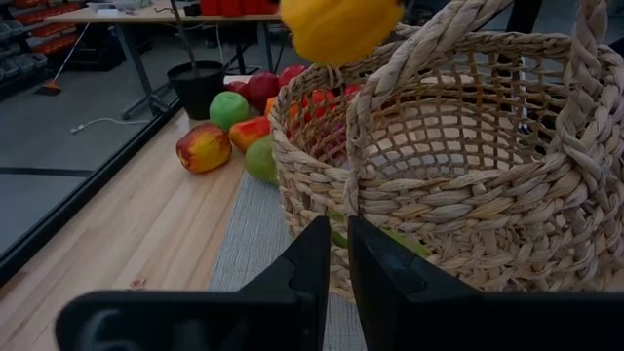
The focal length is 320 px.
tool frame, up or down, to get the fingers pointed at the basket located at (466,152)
down
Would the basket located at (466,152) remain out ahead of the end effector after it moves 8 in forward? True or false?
true
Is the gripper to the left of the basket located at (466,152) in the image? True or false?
true
